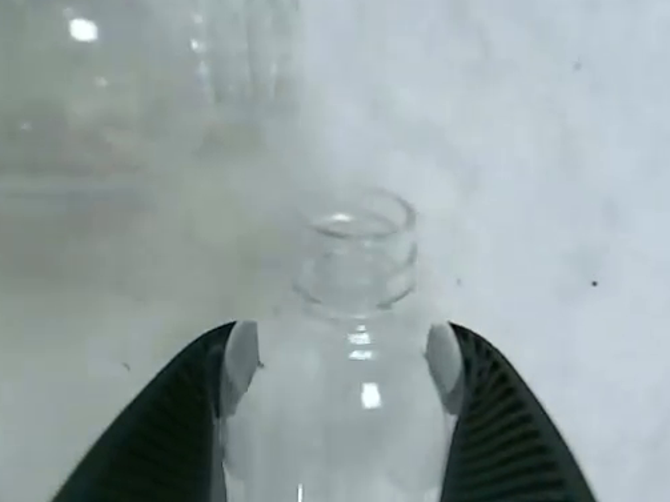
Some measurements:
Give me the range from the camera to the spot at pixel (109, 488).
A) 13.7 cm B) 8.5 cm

B)

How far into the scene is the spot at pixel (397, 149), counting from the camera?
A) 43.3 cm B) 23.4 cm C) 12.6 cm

C)

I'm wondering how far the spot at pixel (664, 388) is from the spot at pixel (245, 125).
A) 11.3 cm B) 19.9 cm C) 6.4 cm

A)

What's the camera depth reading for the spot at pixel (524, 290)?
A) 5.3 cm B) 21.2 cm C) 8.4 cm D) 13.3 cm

D)

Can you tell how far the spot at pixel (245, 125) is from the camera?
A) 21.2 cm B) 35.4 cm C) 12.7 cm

C)

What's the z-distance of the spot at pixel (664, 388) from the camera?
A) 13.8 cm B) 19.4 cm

A)

